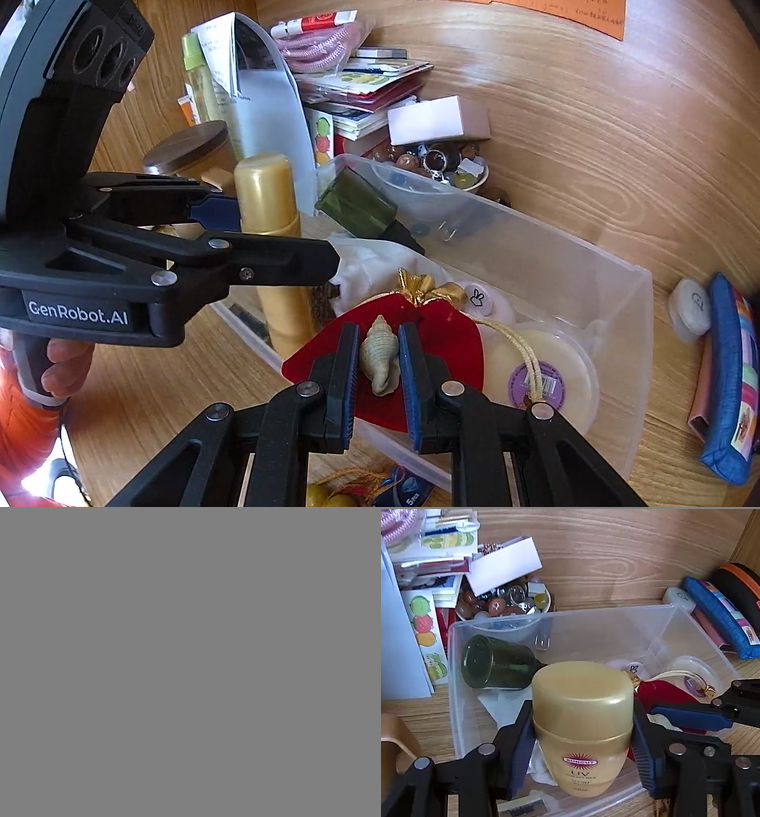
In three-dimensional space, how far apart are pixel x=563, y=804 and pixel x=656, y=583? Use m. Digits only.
0.372
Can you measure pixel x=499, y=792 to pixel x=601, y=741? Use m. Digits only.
0.046
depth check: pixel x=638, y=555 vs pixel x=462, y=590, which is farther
pixel x=638, y=555
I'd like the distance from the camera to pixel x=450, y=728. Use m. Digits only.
0.185
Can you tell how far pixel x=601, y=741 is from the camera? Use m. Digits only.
0.091
